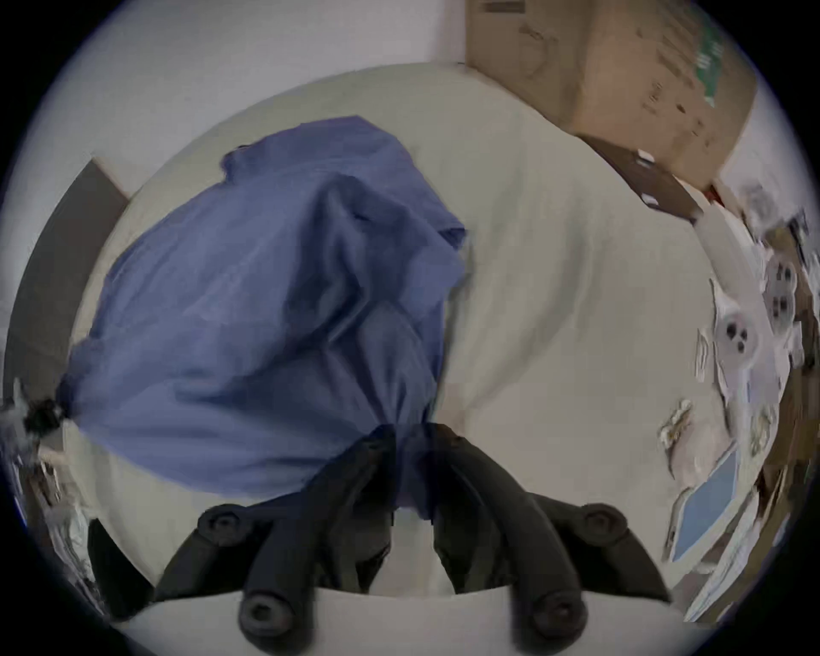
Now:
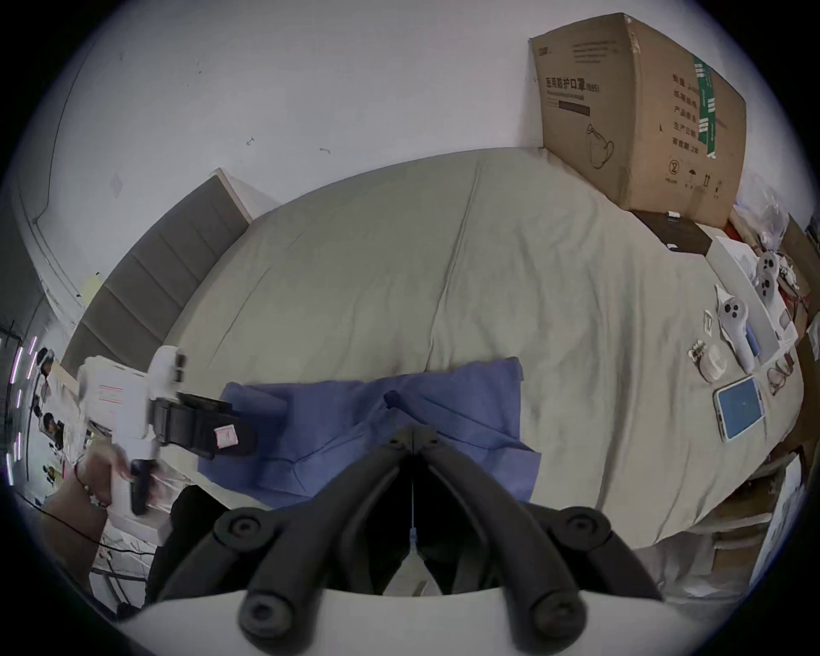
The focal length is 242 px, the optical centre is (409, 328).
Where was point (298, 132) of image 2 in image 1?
out of view
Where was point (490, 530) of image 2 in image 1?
on the gripper
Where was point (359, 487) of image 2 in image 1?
on the gripper
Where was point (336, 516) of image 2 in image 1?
on the gripper
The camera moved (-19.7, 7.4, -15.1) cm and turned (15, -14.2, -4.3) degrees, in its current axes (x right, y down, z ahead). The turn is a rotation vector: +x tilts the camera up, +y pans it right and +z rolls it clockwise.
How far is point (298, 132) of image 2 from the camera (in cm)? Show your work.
In image 1: out of view, so can't triangulate
Depth: about 75.5 cm
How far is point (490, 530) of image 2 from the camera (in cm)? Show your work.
In image 1: it moves with the camera, so can't triangulate
Depth: about 4.3 cm
